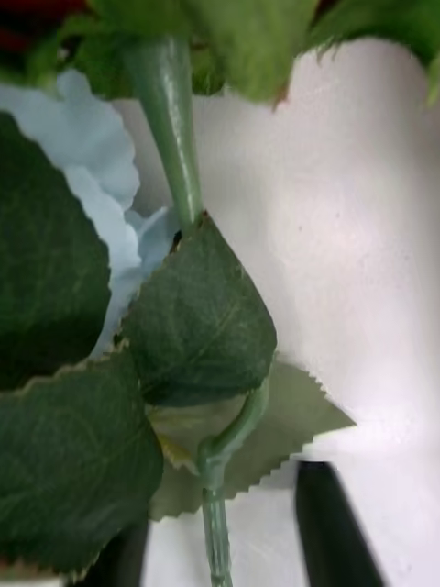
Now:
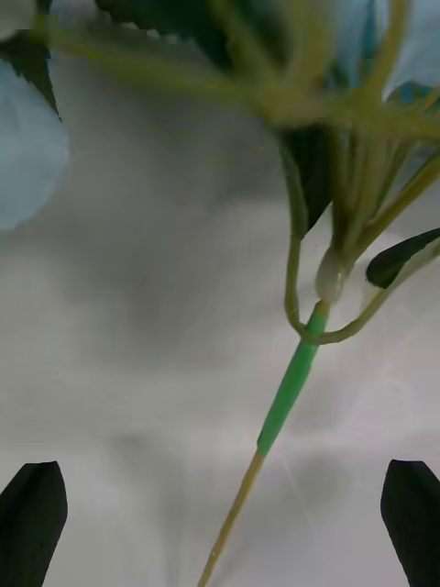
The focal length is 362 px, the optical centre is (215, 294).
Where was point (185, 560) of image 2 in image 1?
out of view
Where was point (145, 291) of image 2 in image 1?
out of view
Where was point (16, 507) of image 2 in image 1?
on the gripper
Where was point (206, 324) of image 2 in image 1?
out of view
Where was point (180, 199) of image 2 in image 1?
out of view
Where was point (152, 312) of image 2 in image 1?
out of view
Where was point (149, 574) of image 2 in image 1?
out of view
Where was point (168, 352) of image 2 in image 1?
out of view
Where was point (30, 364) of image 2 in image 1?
out of view
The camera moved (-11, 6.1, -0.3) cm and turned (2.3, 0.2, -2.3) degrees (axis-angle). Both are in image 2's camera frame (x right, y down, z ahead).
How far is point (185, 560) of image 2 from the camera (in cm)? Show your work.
In image 1: out of view, so can't triangulate
Estimated depth ≈ 13.8 cm
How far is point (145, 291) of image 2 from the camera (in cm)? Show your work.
In image 1: out of view, so can't triangulate
Estimated depth ≈ 11.4 cm
